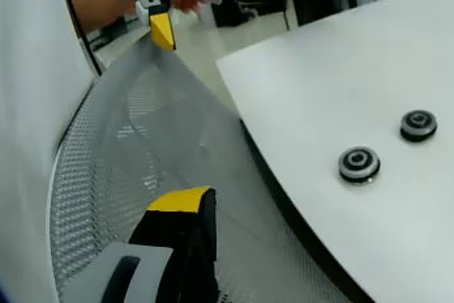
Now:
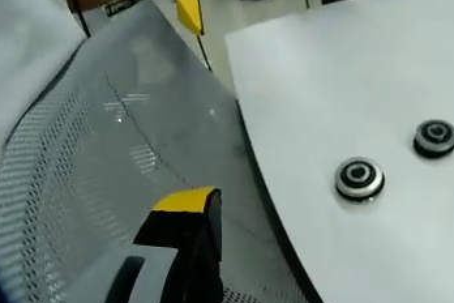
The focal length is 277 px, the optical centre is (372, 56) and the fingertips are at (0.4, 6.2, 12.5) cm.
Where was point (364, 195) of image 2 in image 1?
[364, 176]
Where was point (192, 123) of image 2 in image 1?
[201, 142]
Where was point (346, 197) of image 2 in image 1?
[349, 180]
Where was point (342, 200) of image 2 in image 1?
[346, 183]
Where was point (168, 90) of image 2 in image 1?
[177, 114]
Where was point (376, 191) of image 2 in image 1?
[374, 173]
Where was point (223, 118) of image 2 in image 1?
[229, 136]
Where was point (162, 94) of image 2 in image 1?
[172, 118]
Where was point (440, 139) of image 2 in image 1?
[421, 124]
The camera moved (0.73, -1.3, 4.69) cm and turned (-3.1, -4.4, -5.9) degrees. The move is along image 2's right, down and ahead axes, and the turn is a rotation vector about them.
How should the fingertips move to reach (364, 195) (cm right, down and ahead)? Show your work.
Match in image 1: (364, 176)
Lens distortion: too large to triangulate
Estimated depth: about 20.9 cm
Right of the camera: about -0.7 cm
Down from the camera: about 11.5 cm
Offset = (right, down, depth) - fingertips = (-0.7, 11.5, 20.9) - (0.4, 6.2, 12.5) = (-1.1, 5.3, 8.4) cm
Would closing now pinch that exact spot? no
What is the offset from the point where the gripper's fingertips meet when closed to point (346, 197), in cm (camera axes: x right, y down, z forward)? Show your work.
Match in image 1: (349, 180)
Lens distortion: too large to triangulate
Estimated depth: about 21.3 cm
Right of the camera: about -2.3 cm
Down from the camera: about 12.0 cm
Offset = (right, down, depth) - fingertips = (-2.3, 12.0, 21.3) - (0.4, 6.2, 12.5) = (-2.7, 5.8, 8.8) cm
Would closing now pinch that exact spot? no
